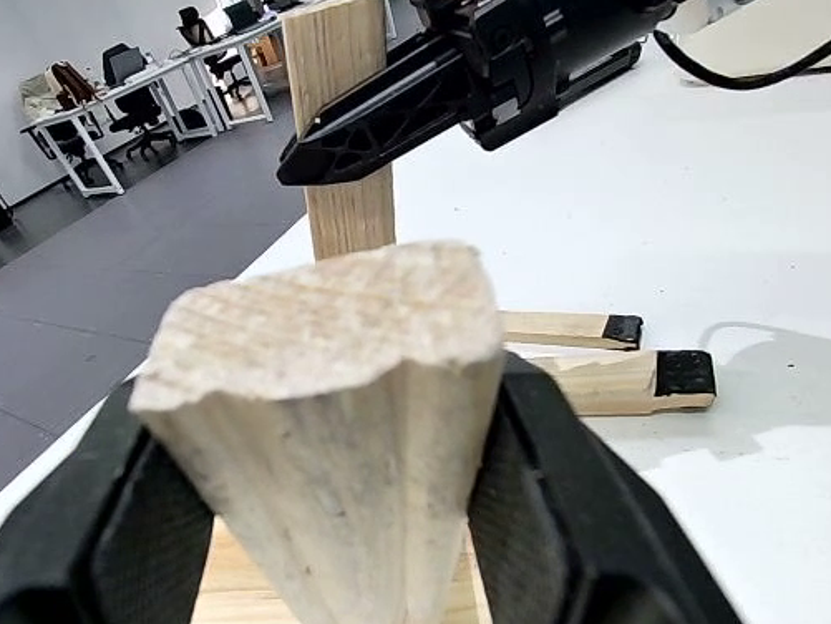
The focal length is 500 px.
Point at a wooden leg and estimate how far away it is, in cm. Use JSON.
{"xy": [604, 384], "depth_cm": 27.5}
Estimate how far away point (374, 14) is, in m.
0.187
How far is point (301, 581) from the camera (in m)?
0.102
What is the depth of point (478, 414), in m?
0.066
